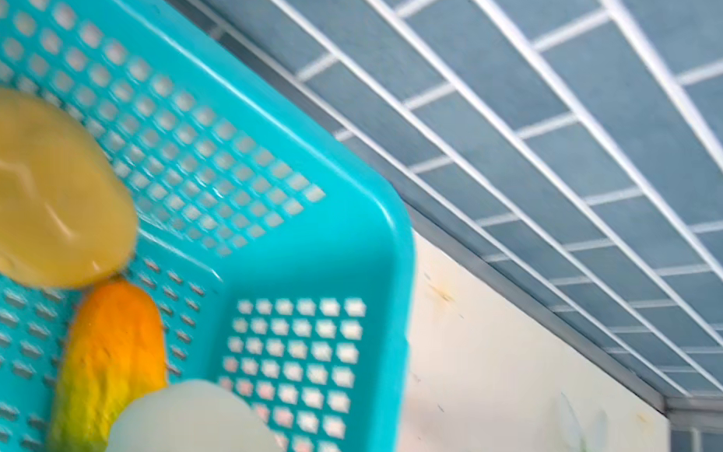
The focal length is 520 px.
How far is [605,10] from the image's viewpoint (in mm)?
312

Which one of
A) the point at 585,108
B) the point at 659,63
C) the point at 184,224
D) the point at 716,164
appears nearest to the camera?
the point at 184,224

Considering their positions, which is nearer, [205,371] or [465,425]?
[205,371]

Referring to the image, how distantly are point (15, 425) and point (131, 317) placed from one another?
0.073 meters

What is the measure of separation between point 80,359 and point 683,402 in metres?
0.809

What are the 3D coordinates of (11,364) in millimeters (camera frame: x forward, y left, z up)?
(203, 158, -60)

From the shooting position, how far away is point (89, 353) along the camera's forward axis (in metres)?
0.195

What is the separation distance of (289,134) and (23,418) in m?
0.169

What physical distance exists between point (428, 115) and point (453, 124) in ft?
0.061

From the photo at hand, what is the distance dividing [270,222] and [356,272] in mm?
48

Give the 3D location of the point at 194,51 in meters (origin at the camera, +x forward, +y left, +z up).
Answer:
(0.190, 0.062, 0.060)

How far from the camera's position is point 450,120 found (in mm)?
393

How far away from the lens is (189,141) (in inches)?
8.73

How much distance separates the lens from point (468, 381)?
1.558 ft

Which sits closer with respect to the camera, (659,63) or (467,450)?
(659,63)

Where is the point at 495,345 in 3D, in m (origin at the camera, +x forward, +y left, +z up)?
(0.515, -0.108, -0.101)

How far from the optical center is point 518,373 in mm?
534

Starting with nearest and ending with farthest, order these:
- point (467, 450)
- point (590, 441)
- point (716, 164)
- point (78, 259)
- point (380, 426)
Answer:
point (78, 259) < point (380, 426) < point (716, 164) < point (467, 450) < point (590, 441)

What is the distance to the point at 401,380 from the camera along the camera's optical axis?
24.2 centimetres

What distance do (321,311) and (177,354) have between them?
0.085 m

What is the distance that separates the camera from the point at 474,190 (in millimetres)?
465

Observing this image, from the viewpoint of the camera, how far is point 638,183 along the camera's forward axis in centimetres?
43.0

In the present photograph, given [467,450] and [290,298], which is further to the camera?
[467,450]
